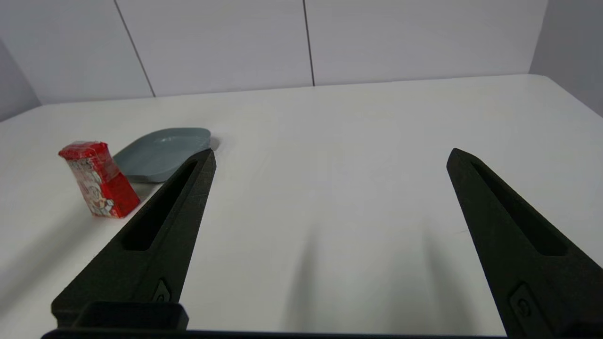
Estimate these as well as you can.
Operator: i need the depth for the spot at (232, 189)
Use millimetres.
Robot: Approximately 348 millimetres.
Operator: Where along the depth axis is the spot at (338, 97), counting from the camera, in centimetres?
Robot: The spot at (338, 97) sits about 54.0 centimetres away.
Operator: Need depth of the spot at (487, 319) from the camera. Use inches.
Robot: Approximately 7.2 inches.
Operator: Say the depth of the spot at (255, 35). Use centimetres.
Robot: Depth: 59.7 centimetres.
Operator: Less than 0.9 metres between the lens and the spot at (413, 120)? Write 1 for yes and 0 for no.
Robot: 1
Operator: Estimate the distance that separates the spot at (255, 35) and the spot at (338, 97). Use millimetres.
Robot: Looks like 215 millimetres.
